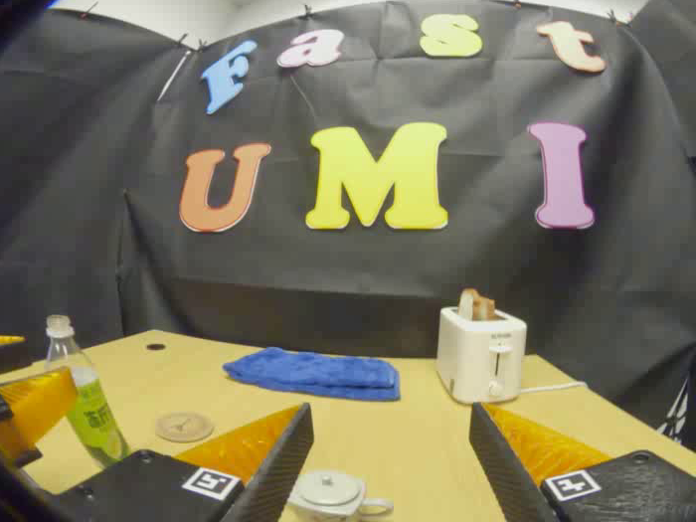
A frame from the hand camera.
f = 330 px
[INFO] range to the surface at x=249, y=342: 31.7 inches
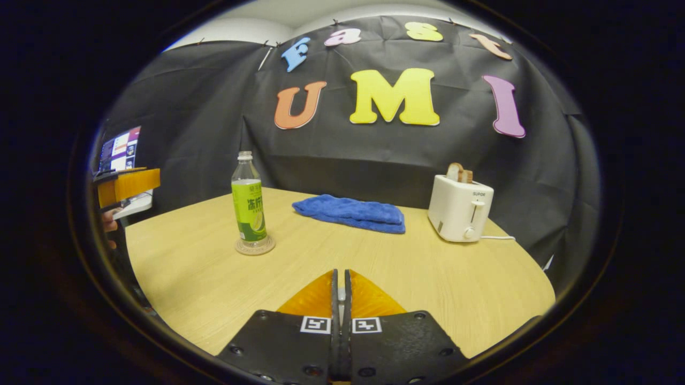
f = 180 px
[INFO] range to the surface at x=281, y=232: 15.7 inches
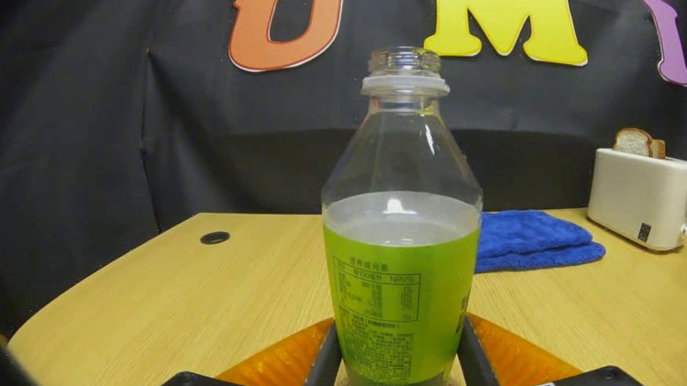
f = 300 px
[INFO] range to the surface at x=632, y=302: 6.5 inches
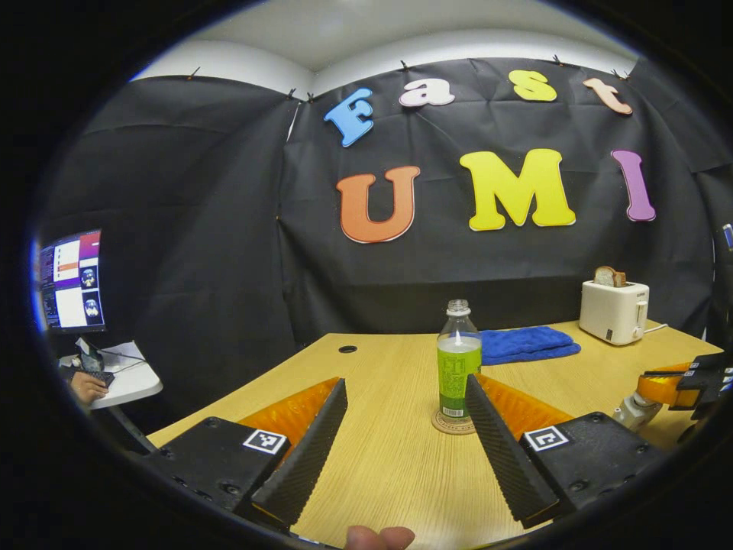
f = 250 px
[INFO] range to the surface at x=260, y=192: 35.1 inches
